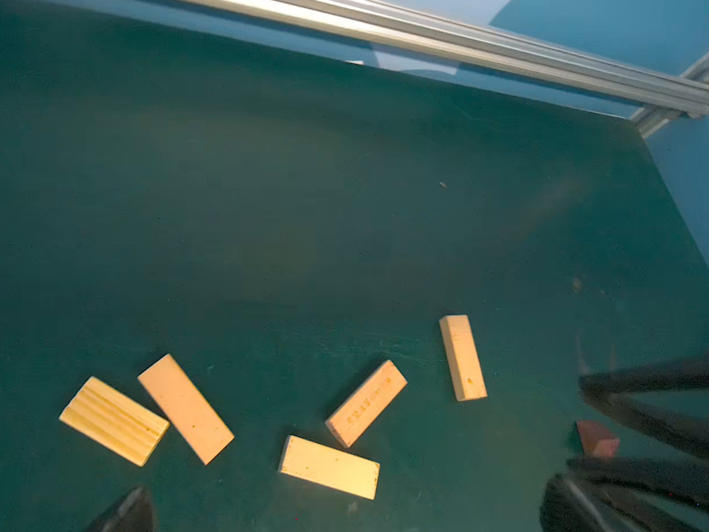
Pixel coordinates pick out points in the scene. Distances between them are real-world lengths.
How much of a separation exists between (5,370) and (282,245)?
0.215 m

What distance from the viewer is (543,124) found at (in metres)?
0.607

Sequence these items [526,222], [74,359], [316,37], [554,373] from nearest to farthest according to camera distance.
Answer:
[74,359] → [554,373] → [316,37] → [526,222]

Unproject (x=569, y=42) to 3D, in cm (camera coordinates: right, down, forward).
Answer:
(29.8, -29.0, 55.8)

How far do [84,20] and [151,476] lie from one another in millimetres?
398

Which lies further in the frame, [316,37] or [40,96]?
[316,37]

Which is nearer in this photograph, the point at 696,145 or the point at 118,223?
the point at 118,223

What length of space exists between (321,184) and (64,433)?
286 mm

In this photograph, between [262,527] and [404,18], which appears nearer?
[262,527]

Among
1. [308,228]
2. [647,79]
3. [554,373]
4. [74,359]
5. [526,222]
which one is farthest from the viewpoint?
[647,79]

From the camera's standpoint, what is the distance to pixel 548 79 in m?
0.542

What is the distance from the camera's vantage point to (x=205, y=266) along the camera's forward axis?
327mm

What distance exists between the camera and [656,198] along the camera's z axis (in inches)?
25.41

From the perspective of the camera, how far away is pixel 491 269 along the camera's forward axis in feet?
1.468

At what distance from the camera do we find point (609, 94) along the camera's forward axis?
593 mm

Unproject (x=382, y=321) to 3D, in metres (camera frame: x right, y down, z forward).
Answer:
(0.026, 0.051, 0.369)

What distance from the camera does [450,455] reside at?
341 millimetres

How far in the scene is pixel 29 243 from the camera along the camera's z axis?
0.284 meters

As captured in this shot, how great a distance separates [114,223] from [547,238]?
1.587 ft

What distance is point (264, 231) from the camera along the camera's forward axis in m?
0.360

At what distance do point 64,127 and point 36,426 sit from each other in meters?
0.229

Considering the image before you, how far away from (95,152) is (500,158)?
0.470m

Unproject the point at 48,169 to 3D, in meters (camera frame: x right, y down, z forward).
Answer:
(-0.250, -0.074, 0.311)
